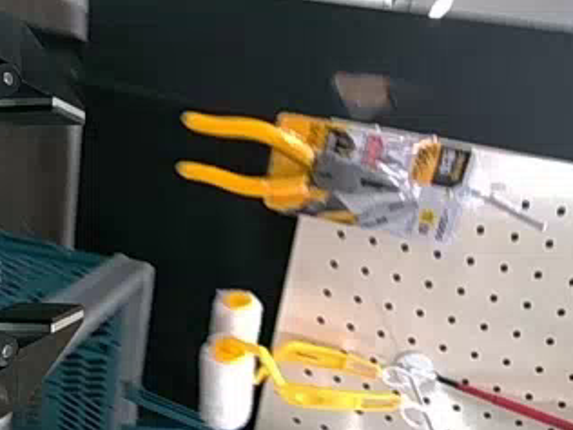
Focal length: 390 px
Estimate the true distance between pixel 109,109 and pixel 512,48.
40.9 cm.
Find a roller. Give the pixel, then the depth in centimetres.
231,380, 30.0 cm
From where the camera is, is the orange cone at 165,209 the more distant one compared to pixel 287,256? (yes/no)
Not in frame.
